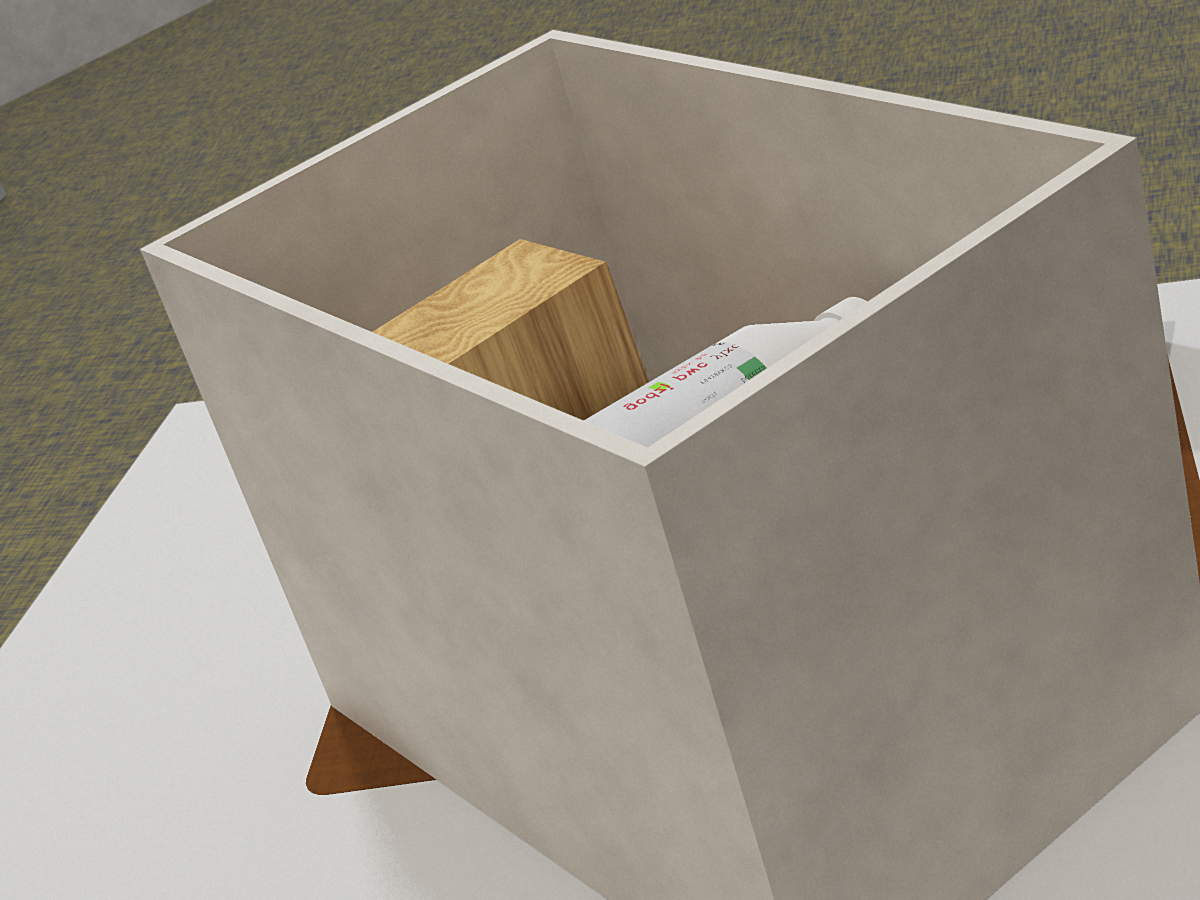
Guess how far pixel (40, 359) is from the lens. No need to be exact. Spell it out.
Two thousand eight hundred seventeen millimetres
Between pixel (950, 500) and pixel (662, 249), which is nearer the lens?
Pixel (950, 500)
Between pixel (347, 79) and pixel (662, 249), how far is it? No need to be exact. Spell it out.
Two thousand seven hundred fifteen millimetres
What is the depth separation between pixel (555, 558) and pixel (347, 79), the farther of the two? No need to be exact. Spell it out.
Two thousand eight hundred sixty-eight millimetres
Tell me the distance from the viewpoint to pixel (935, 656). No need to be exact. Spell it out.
Six hundred thirty-one millimetres
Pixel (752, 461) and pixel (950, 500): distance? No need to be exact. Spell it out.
Eighty-five millimetres
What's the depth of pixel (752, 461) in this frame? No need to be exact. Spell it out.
Five hundred sixty-one millimetres
